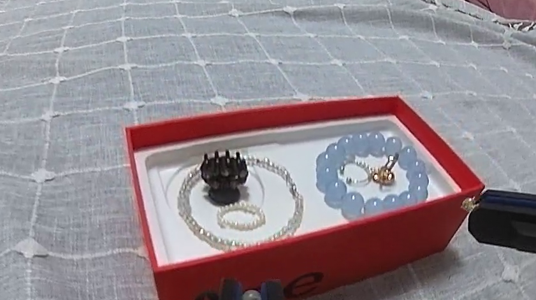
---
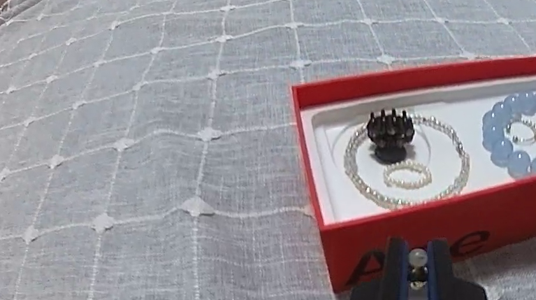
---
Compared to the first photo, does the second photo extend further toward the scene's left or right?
left
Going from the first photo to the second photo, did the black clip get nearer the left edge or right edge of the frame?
right edge
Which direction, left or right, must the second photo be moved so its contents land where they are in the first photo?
left
